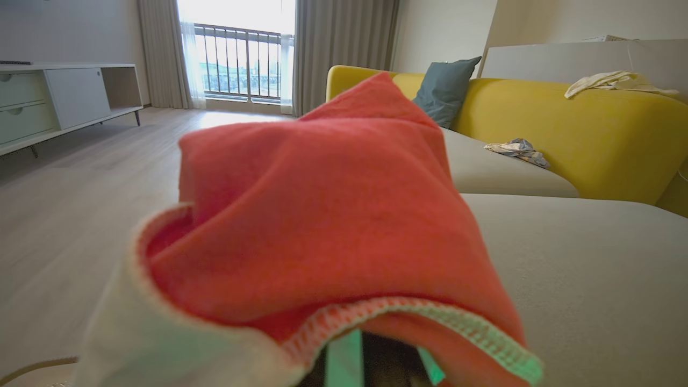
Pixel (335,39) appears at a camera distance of 135 in.
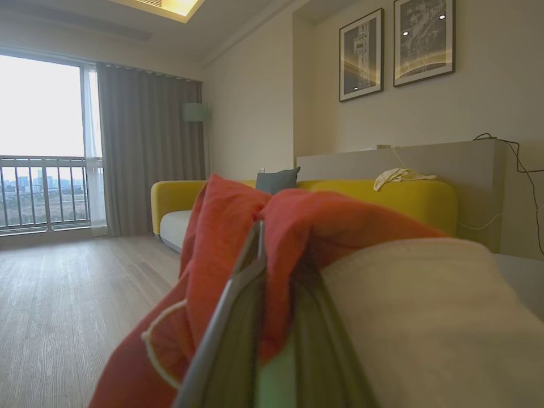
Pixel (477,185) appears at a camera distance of 55 in.
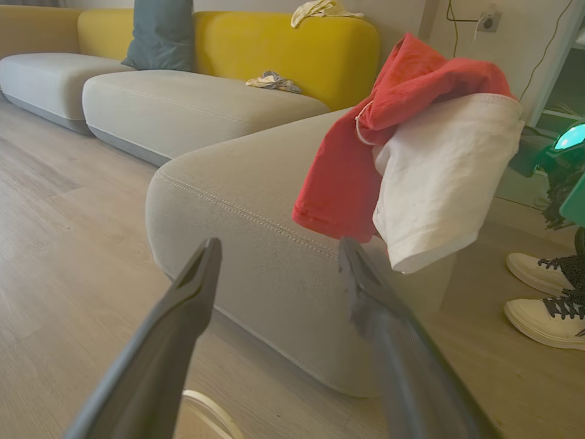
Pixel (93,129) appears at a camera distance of 58 in.
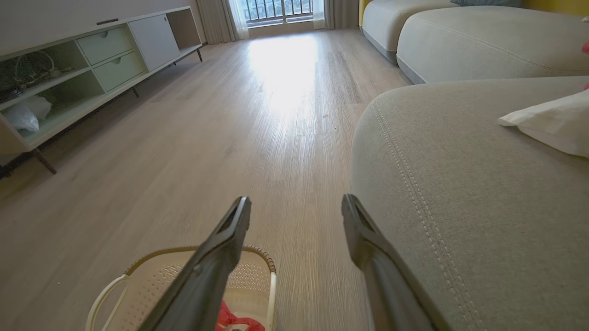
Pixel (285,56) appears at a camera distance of 86 in.
